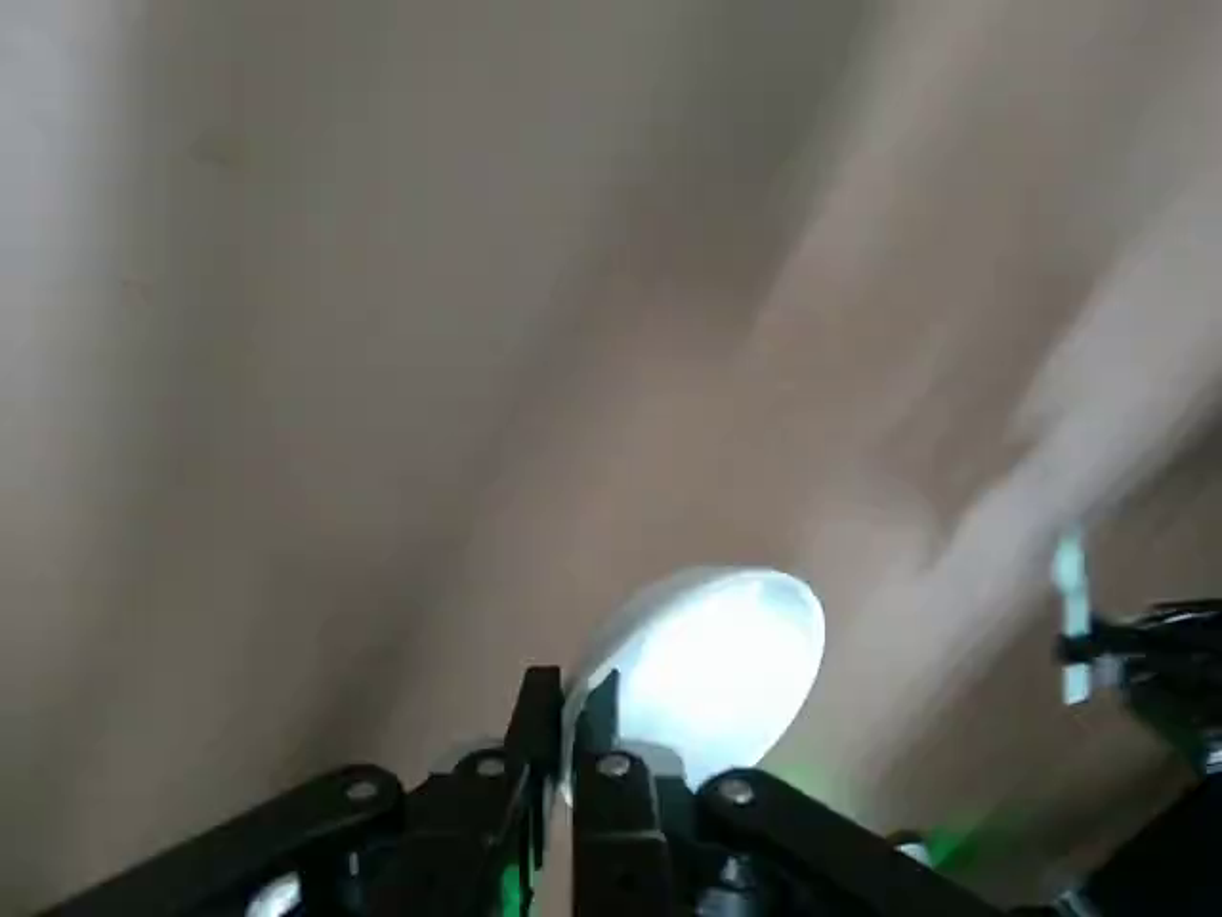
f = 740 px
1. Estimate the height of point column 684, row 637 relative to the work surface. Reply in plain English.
It's 21.8 centimetres up.
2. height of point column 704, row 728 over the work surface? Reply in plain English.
It's 22.3 centimetres up.
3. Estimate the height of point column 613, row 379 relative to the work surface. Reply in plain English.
Its height is 0.0 centimetres.
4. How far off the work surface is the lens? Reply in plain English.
It's 31.1 centimetres up.
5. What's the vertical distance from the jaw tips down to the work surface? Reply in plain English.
The drop is 21.7 centimetres.
